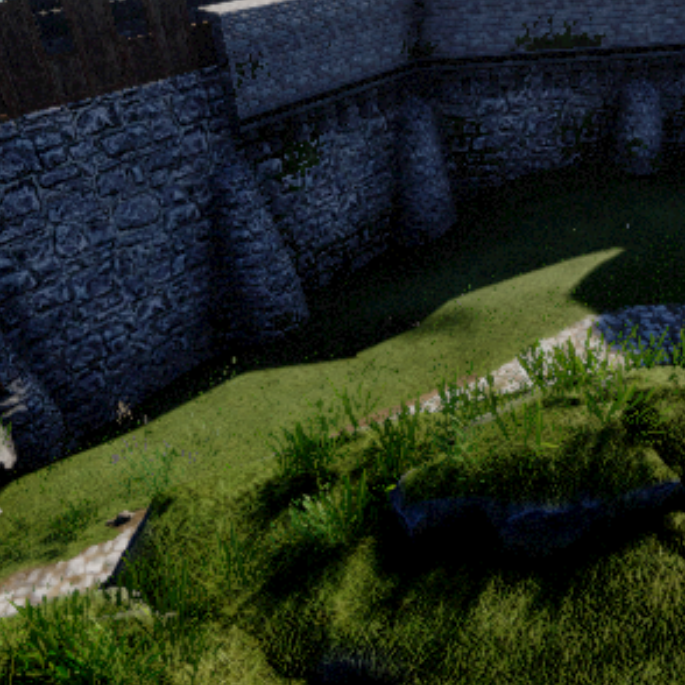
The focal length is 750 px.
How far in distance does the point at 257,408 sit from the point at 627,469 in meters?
14.5

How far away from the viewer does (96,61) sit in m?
19.3

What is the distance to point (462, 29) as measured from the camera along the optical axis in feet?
87.0

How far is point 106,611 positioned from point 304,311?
59.7 feet

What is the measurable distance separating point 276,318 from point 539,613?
1852cm

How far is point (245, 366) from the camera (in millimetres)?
22959

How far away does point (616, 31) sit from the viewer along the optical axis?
87.4ft

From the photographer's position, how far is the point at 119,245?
68.7ft

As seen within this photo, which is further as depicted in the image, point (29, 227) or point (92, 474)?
point (29, 227)

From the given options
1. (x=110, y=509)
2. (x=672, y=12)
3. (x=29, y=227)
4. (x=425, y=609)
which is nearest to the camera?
(x=425, y=609)

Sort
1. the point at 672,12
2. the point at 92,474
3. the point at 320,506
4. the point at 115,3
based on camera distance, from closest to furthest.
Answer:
the point at 320,506, the point at 92,474, the point at 115,3, the point at 672,12

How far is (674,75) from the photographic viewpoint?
2774cm

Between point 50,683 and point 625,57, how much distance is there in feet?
91.0

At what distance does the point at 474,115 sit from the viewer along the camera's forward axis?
93.1ft

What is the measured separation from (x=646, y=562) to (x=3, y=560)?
1288 centimetres

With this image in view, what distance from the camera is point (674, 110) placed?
2853 centimetres

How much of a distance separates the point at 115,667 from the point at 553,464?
157 inches

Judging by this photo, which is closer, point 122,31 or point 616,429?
point 616,429

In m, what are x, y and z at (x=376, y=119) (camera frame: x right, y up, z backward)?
(1.34, 7.40, -26.95)

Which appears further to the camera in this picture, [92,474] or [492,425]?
[92,474]

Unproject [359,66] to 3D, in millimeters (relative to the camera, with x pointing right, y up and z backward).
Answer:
(734, 8431, -24984)

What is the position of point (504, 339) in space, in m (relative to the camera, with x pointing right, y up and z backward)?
(4.37, 0.02, -19.66)

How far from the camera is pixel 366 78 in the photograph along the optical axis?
82.9 ft
